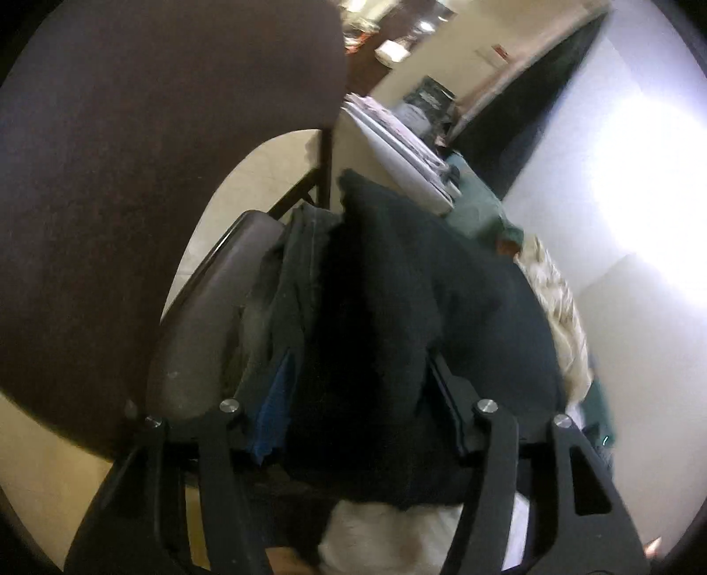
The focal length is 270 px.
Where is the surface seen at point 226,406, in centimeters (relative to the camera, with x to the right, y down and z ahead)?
(-4.1, 4.0, 7.5)

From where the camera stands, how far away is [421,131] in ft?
3.976

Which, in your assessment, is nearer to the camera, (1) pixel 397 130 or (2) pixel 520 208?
(1) pixel 397 130

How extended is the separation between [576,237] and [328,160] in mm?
1915

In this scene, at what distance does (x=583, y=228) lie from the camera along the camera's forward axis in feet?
4.475

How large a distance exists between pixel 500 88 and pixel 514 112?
0.415 feet

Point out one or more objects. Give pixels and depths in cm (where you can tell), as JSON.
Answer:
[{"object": "cream cloth", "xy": [557, 310], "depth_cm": 99.9}, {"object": "chair", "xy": [212, 310]}]

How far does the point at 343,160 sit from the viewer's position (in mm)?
647

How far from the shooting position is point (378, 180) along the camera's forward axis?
0.638 m

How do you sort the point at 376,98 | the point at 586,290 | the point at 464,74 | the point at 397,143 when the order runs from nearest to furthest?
1. the point at 397,143
2. the point at 464,74
3. the point at 376,98
4. the point at 586,290

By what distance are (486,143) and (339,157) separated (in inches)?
32.31

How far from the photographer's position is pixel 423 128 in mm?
1200

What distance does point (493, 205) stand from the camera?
490 mm

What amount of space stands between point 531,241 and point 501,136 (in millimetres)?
499

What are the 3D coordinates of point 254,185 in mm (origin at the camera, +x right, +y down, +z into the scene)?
(-459, -455, 1129)

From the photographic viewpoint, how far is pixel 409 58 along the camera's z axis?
1082 millimetres

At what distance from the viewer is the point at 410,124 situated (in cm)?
120.8

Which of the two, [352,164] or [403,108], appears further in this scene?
[403,108]
